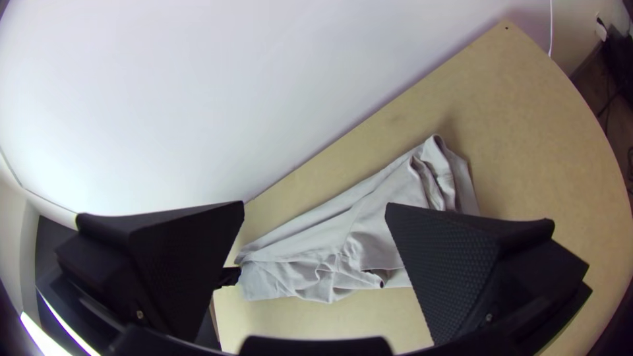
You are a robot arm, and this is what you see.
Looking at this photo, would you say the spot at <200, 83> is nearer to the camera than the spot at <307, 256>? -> yes
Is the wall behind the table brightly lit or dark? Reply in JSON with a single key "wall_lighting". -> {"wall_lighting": "bright"}
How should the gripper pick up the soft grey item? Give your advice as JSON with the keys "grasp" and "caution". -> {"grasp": "pinch a raised fold or an edge between the fingers", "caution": "lift slowly so it doesn't slip or bunch up"}
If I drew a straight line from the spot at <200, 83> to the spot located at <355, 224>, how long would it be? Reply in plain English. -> From the spot at <200, 83> to the spot located at <355, 224> it is 36.5 centimetres.
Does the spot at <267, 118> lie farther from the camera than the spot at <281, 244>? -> no
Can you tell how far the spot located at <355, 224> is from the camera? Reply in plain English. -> The spot located at <355, 224> has a depth from the camera of 37.9 centimetres.
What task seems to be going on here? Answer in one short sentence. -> The gripper seems to be handling a piece of fabric on a table, perhaps to fold or straighten it.
